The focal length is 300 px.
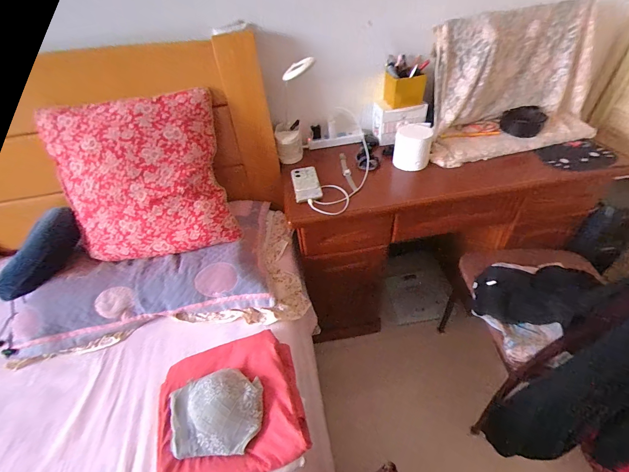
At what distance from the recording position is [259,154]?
1.054 metres

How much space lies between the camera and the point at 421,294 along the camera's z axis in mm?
1461

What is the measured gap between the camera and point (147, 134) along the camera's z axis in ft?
2.549

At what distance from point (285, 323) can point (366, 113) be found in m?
0.766

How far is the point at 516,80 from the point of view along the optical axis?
38.81 inches

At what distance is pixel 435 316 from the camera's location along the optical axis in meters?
1.385

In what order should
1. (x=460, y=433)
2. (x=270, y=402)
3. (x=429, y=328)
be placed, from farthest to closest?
1. (x=429, y=328)
2. (x=460, y=433)
3. (x=270, y=402)

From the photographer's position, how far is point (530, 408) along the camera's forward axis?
0.696m

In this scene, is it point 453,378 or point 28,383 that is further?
point 453,378

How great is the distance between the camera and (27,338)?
0.841 metres

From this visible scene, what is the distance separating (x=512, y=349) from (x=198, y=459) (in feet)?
2.497

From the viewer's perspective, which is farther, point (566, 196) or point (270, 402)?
point (566, 196)

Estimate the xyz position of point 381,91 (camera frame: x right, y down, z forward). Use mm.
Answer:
(230, -495, 1025)

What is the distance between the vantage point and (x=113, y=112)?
2.494 feet

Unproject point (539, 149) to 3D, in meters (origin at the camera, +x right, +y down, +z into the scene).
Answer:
(0.723, -0.277, 0.958)

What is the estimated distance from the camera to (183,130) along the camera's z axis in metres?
0.802

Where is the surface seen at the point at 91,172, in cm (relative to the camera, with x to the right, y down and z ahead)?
(-60.6, -17.4, 81.0)

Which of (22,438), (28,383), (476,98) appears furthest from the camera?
(476,98)

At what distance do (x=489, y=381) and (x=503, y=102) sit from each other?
985 millimetres

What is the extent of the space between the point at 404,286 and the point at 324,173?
73.0 cm

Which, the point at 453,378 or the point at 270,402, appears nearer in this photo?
the point at 270,402

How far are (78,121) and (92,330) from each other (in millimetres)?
569

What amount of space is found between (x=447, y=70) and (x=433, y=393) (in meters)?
1.153
